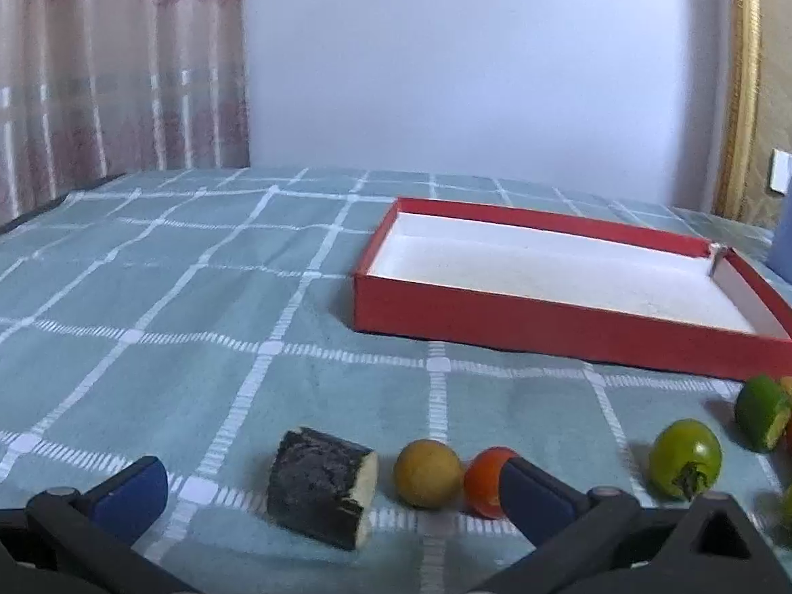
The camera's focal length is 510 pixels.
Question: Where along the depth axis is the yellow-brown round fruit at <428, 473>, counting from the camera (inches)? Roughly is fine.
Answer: Approximately 7 inches.

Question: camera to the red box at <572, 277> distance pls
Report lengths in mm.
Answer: 355 millimeters or so.

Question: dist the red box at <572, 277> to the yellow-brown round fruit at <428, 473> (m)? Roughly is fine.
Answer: Around 0.26 meters.

